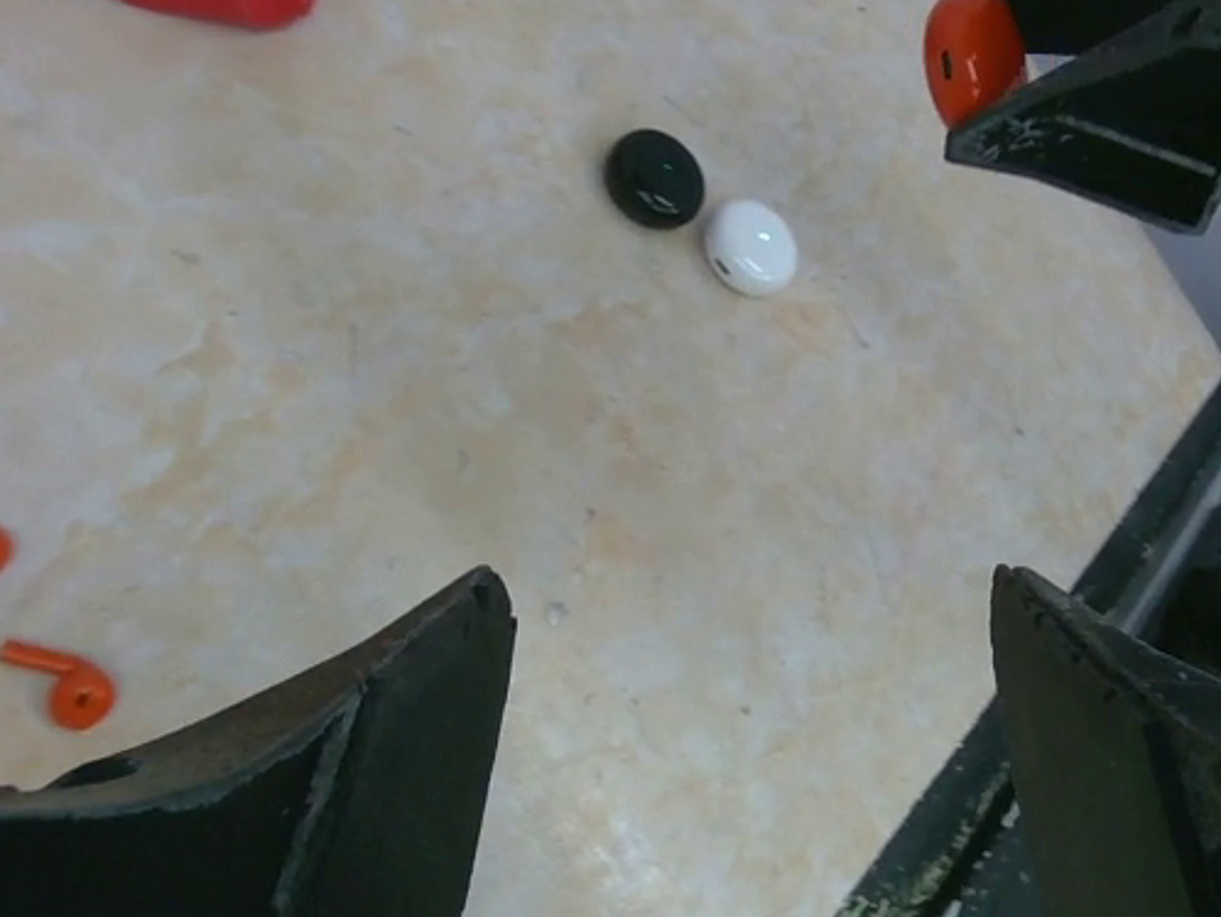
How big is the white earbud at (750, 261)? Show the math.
Physical span ≈ 4.6 cm
Edges: (750, 202), (750, 295)
Span in the image = 295 - 202 = 93 px
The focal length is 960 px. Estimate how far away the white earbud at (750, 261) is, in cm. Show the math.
Distance = focal length * physical span / span in the image = 960 * 4.6 / 93 = 47.5 cm
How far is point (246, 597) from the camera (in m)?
0.299
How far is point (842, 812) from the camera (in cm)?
39.9
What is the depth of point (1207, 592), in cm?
57.5
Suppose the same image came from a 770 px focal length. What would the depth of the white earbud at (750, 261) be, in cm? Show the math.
Distance = focal length * physical span / span in the image = 770 * 4.6 / 93 = 38.1 cm
